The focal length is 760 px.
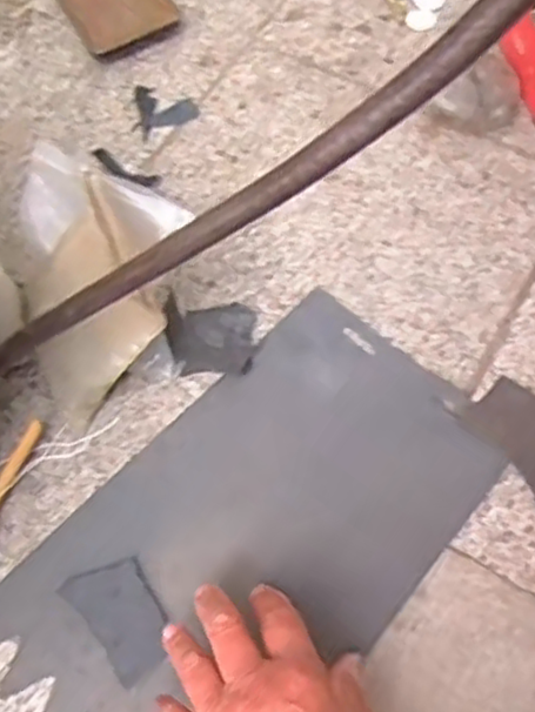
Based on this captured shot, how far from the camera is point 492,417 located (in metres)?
0.491

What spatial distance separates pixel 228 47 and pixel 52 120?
0.162 meters

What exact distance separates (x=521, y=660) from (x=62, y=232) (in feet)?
1.289

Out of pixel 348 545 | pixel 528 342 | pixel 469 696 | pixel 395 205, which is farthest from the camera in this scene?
pixel 395 205

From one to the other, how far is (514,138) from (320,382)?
256 mm

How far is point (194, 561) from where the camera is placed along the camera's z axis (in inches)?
18.43

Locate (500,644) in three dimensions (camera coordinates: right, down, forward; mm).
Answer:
(132, 164, 429)

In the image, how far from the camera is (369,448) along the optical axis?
19.34 inches

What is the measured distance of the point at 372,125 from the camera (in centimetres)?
26.7

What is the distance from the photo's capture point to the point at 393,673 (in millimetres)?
429

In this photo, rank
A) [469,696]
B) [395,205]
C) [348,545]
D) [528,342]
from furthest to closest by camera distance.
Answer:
[395,205] → [528,342] → [348,545] → [469,696]

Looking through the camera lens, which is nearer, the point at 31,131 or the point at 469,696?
the point at 469,696

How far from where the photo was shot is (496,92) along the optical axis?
0.582 m

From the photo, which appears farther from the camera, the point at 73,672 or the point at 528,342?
the point at 528,342

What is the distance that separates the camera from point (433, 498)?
1.547 ft

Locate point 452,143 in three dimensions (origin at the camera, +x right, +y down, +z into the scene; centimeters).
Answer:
(14.5, -16.7, 59.2)

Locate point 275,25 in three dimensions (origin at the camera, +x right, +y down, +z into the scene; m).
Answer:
(0.007, -0.285, 0.652)

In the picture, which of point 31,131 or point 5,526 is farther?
point 31,131

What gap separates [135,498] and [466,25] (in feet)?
1.156

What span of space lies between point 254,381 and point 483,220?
21.1cm

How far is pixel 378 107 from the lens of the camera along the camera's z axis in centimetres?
26.4

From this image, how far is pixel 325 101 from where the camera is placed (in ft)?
2.016

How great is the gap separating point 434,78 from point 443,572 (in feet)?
0.993
